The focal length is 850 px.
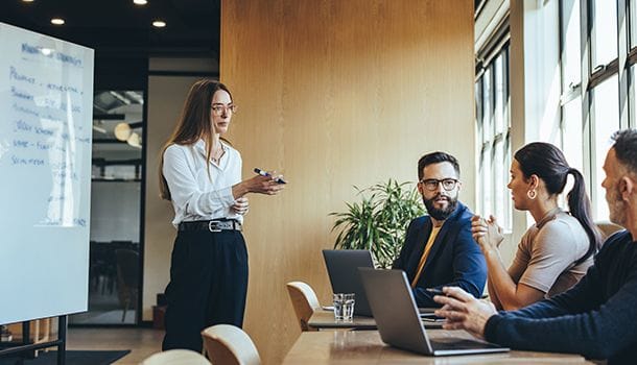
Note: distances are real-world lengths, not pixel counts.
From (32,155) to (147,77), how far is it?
6.61 metres

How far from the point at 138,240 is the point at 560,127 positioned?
614 centimetres

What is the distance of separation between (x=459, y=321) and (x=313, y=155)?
183 inches

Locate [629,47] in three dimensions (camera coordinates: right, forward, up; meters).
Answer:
(1.82, 5.01, 0.79)

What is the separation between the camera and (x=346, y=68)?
6941 mm

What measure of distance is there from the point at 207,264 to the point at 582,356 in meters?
1.76

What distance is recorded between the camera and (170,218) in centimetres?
1102

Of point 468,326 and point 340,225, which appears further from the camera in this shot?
point 340,225

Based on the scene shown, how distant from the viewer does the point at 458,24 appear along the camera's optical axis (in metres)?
6.92

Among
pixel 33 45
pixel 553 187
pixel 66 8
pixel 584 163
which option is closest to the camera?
pixel 553 187

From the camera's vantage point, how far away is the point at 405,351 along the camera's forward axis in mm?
2162

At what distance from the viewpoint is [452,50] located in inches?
272

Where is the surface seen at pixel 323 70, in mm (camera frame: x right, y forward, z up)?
(38, 6945, 912)

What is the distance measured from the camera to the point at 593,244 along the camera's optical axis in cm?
319

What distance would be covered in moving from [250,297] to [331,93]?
1772mm

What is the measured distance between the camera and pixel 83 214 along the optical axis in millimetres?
5055

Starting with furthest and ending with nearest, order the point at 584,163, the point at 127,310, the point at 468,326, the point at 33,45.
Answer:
the point at 127,310
the point at 584,163
the point at 33,45
the point at 468,326

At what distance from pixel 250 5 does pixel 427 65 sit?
4.99 feet

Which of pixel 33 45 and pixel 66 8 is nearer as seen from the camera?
pixel 33 45

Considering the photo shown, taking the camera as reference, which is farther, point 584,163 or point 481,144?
point 481,144

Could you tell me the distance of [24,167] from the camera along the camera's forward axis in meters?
4.59

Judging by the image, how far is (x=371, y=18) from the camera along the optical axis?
698cm

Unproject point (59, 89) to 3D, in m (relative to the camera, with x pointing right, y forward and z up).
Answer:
(-1.47, 4.85, 0.53)
